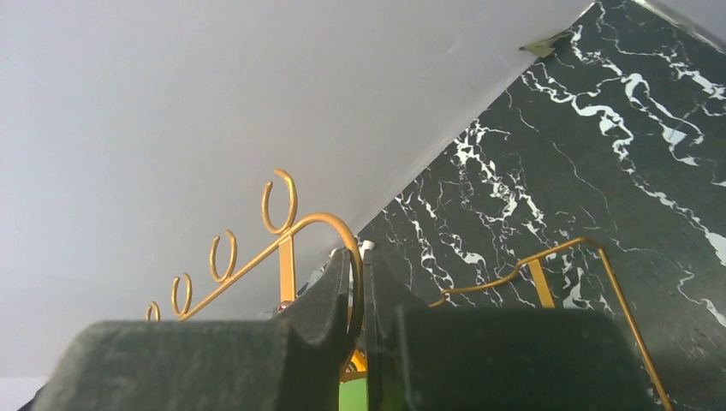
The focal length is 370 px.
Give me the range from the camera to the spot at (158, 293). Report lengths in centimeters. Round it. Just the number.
69
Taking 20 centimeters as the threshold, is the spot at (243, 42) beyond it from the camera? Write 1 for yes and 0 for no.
1
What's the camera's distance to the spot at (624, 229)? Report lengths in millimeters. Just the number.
363
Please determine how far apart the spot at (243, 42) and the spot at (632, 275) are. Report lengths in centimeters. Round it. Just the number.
45
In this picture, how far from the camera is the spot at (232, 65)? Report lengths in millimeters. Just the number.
407
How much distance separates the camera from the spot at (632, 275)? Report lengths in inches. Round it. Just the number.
14
